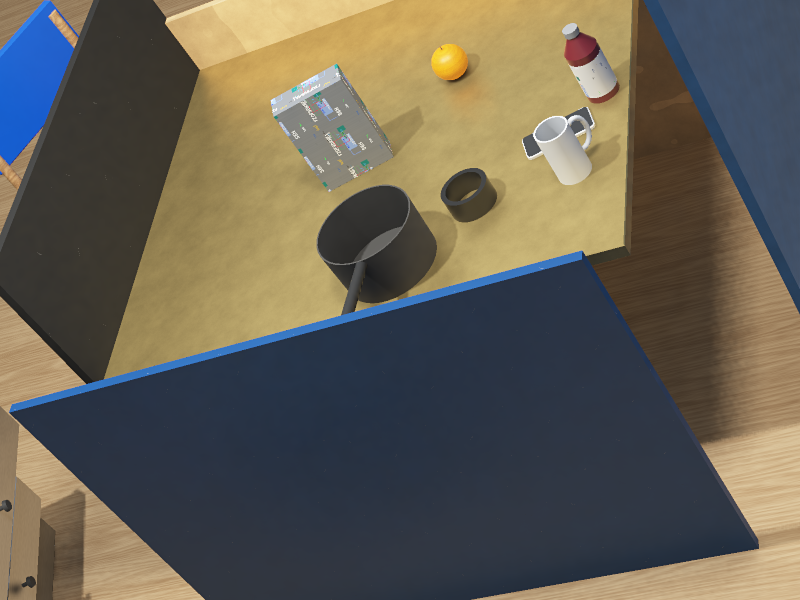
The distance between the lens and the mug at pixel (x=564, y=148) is 2.91 m.
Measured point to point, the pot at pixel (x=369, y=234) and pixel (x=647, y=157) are 1.09 m apart.
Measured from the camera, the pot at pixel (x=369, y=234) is 3.13 m away.
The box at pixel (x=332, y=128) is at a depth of 3.23 m.
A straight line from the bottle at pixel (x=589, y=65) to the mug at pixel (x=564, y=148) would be 0.21 m long.
